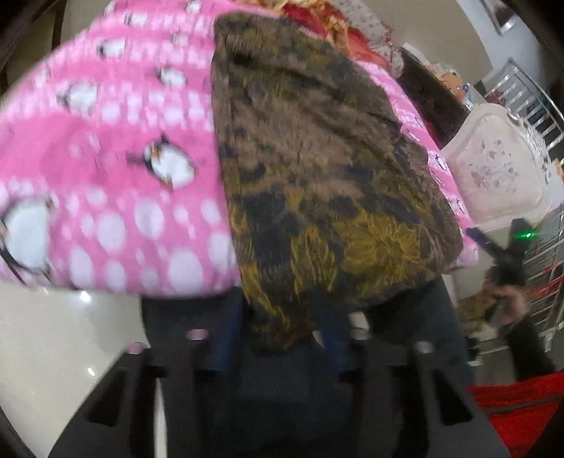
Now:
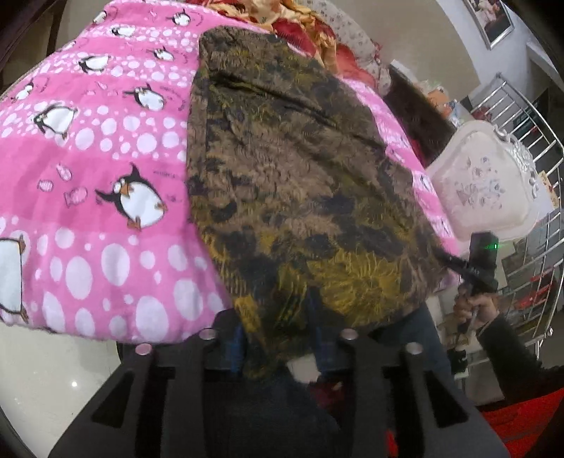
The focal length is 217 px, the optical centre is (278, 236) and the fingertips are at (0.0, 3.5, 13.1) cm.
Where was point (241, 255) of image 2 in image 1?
[271, 213]
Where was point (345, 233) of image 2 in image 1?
[366, 197]
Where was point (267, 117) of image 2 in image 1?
[286, 94]
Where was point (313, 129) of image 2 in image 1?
[330, 105]
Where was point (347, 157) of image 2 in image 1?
[364, 133]
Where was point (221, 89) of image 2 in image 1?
[240, 68]
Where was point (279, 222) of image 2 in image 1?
[304, 184]
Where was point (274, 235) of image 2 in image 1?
[300, 195]
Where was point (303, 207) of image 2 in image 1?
[325, 173]
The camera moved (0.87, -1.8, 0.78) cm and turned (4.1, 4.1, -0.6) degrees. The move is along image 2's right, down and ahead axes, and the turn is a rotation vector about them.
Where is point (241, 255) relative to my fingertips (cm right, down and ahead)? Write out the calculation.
Same point in image 1: (271, 213)
Lens distortion: small
With the camera's turn undone = (271, 213) rotated by (-4.1, -4.1, 0.6) degrees = (256, 228)
Disparity in y = 228 - 255 = -27 px
Pixels from centre = 228 - 236 = -8 px
Depth = (focal length * move down - pixels from centre * move ahead) / disparity = (217 * (-1.8) - (-8) * 0.78) / (-27) = (-390.6 - (-6.24)) / (-27) = -384.36 / (-27) = 14.2 cm
Right of the camera = (x - centre x) * depth / focal length = (241 - 278) * 14.2 / 217 = -2.4 cm
Down from the camera = (y - centre y) * depth / focal length = (255 - 236) * 14.2 / 217 = 1.2 cm
Offset = (right, down, depth) - fingertips = (-2.4, 1.2, 14.2) - (0.0, 3.5, 13.1) = (-2.4, -2.3, 1.1) cm
Is that point where the fingertips would close? no
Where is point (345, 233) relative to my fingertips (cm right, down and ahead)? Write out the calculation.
Same point in image 1: (366, 197)
Lens distortion: too large to triangulate
Depth: about 19.1 cm
Right of the camera: about 6.1 cm
Down from the camera: about -0.2 cm
Offset = (right, down, depth) - fingertips = (6.1, -0.2, 19.1) - (0.0, 3.5, 13.1) = (6.1, -3.7, 6.0) cm
Is that point where the fingertips would close? no
